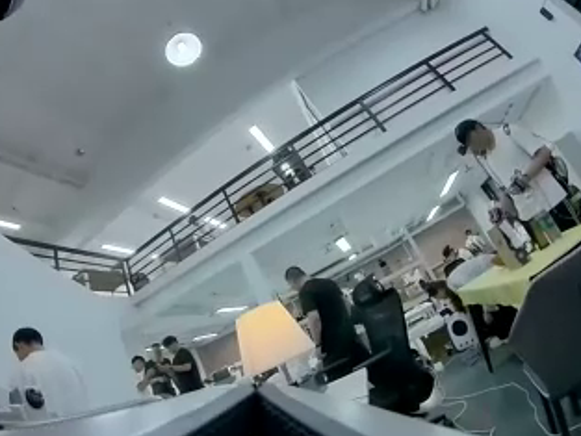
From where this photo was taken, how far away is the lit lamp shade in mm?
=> 712 mm from the camera.
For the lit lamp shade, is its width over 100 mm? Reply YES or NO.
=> YES
